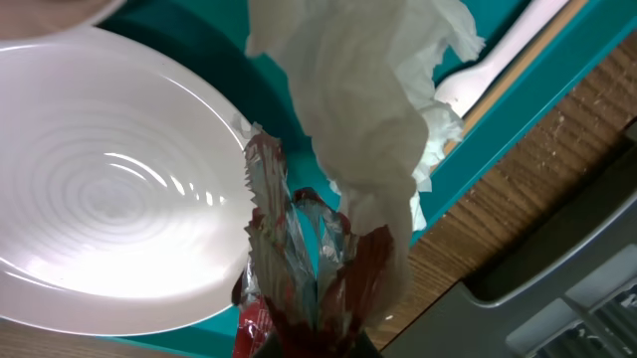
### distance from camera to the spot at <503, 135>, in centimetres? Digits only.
18.5

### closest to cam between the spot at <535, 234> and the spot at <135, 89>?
spot at <135, 89>

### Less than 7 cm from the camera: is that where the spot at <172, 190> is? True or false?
False.

